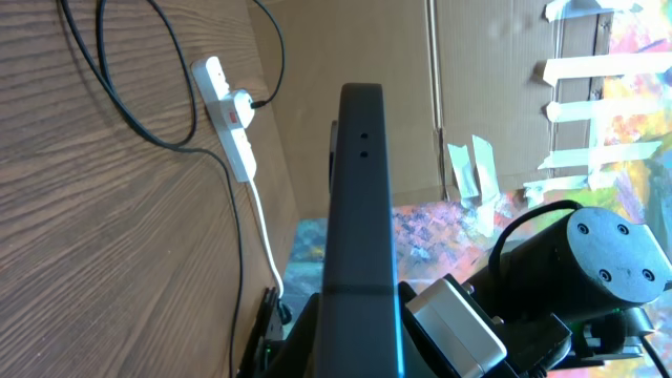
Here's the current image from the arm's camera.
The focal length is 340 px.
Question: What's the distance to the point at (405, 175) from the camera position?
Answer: 98.2 centimetres

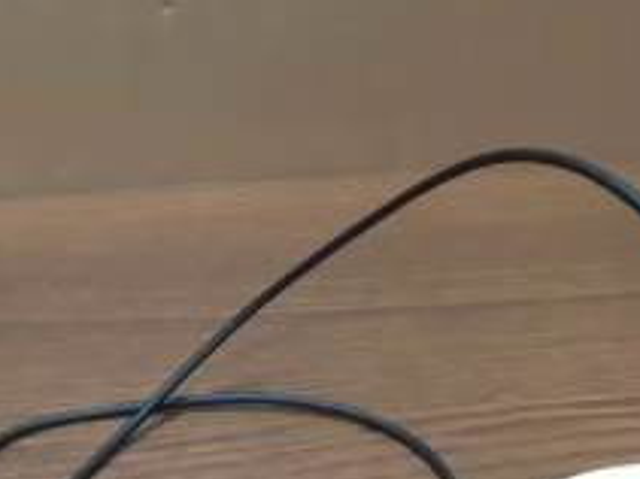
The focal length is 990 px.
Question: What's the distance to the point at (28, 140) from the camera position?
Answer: 61.2 centimetres

